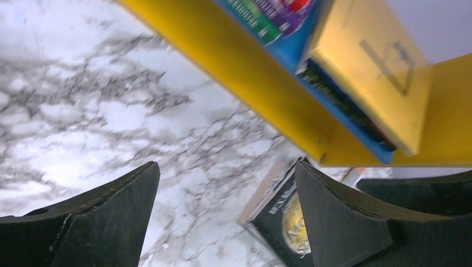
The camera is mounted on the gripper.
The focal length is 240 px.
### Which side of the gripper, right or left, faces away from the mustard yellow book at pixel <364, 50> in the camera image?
left

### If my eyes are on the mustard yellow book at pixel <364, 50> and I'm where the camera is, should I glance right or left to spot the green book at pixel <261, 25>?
left

